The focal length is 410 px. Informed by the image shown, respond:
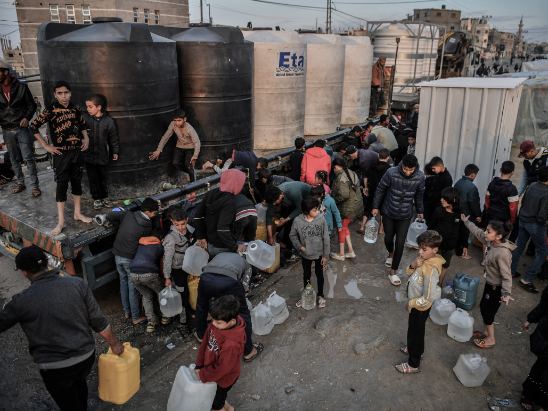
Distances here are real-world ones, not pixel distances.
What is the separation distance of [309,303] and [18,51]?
77.7m

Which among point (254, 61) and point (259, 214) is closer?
point (259, 214)

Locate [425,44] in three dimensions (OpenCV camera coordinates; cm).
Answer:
(662, -705, 1780)

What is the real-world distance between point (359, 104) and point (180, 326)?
984cm

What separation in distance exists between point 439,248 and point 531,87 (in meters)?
11.9

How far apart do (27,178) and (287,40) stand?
589 cm

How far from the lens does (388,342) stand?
451cm

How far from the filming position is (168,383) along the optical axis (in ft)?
13.3

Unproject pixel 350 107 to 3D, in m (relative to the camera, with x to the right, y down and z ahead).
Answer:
(2.36, -3.03, 12.56)

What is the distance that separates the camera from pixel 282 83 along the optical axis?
29.6 ft

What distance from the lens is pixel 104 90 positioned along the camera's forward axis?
5.39m

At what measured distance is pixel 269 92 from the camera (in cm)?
900

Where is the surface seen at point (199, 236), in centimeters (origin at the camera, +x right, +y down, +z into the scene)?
(-90, 38, 496)

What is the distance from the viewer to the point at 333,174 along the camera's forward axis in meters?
7.41

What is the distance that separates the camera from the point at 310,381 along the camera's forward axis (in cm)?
398

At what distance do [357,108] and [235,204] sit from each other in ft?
29.2

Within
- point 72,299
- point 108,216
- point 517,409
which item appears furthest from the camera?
point 108,216

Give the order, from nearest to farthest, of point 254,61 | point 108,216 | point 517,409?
1. point 517,409
2. point 108,216
3. point 254,61

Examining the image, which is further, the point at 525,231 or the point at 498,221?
the point at 525,231

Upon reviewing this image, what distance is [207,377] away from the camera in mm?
3230

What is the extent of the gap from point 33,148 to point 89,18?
38980 millimetres

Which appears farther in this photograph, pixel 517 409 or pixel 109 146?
pixel 109 146

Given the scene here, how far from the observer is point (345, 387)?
389cm
